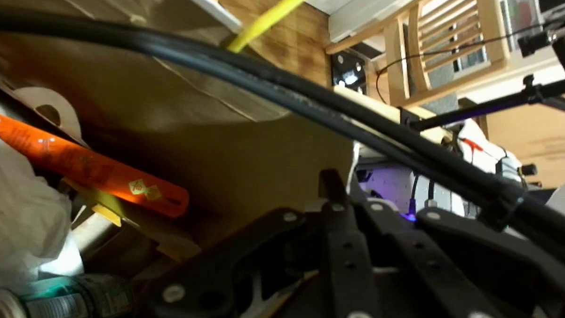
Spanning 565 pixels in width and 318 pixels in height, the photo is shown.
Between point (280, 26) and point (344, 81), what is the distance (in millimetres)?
472

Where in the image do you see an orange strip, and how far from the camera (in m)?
(101, 166), 0.233 m

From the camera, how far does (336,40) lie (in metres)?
1.953

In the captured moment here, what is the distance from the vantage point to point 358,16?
1.821m

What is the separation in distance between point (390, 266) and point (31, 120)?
9.88 inches

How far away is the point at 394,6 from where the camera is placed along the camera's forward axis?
167.7 centimetres

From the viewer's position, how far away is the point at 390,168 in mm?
787

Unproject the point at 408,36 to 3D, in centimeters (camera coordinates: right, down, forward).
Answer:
(56.7, -55.0, 156.7)

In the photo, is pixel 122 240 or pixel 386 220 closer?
pixel 386 220

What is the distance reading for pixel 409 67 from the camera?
159.6 centimetres

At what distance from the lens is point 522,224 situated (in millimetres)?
103

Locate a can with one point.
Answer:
[77,297]

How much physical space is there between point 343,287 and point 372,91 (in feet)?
7.010

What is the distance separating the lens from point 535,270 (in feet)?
0.315

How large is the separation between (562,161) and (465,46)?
1.874 metres

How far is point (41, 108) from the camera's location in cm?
23.5

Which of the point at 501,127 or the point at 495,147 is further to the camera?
the point at 501,127

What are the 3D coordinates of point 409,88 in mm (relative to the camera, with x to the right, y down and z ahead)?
(576, -320, 1580)
